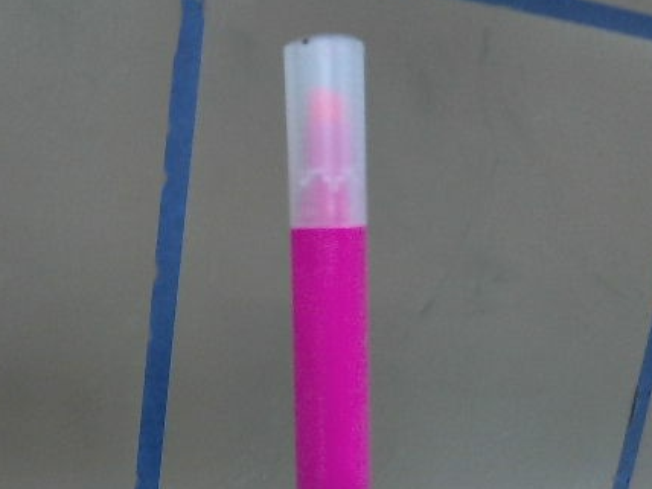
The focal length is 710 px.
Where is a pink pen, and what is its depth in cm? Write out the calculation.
Position in the image: (323, 64)
Opposite edges: (294, 351), (368, 349)
Apparent size = sqrt((368 - 294)**2 + (351 - 349)**2) = 74 px
True size ~ 1.5 cm
Distance from the camera = focal length * true size / apparent size = 710 * 1.5 / 74 = 14.4 cm
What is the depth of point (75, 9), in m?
0.25
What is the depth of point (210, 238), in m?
0.28
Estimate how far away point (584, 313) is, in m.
0.33
